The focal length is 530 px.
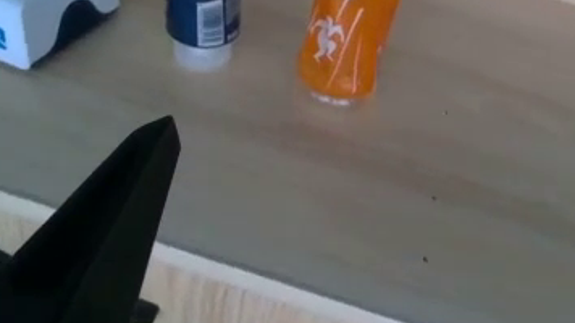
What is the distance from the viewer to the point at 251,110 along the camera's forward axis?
16.32 inches

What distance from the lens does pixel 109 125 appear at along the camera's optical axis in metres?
0.386

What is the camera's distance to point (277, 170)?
0.377 metres

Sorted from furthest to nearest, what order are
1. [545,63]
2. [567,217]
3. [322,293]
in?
[545,63], [567,217], [322,293]

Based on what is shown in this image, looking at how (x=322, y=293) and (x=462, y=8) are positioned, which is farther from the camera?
(x=462, y=8)

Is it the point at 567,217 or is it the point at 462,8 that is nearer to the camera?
the point at 567,217

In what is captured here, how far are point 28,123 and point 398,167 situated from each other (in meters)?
0.260

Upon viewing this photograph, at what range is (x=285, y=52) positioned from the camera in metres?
0.471

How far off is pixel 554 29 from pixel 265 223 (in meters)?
0.427

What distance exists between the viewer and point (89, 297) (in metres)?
0.081

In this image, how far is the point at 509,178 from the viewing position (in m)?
0.401

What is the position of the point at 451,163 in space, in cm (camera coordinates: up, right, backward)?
(-0.2, 12.8, -40.3)

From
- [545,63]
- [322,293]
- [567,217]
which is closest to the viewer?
[322,293]

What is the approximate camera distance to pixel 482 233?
1.186 ft

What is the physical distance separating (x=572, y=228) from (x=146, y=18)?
39.2 centimetres

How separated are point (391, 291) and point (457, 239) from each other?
6.8cm

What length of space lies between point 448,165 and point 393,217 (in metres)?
0.074

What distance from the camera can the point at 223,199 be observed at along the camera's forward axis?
0.354 m

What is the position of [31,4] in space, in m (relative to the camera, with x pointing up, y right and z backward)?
(0.108, -0.174, -0.382)

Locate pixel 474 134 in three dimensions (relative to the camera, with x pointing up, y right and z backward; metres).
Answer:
(0.022, 0.157, -0.431)

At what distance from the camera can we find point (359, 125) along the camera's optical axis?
41.9 centimetres

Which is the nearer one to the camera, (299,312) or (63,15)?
(299,312)

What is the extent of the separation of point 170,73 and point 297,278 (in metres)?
0.205
